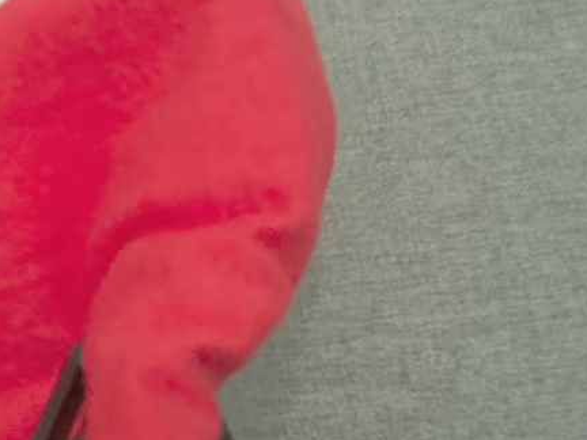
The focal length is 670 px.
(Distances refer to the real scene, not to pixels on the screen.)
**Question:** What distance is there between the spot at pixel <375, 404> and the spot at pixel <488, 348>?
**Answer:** 2.6 centimeters

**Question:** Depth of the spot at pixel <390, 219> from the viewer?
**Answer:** 15.9 centimeters

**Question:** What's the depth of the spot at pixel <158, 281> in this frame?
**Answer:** 8.6 centimeters

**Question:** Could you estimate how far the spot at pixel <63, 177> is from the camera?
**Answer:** 10.6 centimeters

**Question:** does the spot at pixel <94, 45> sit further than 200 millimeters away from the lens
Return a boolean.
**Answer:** false

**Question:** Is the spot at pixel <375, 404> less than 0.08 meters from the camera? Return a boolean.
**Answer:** false

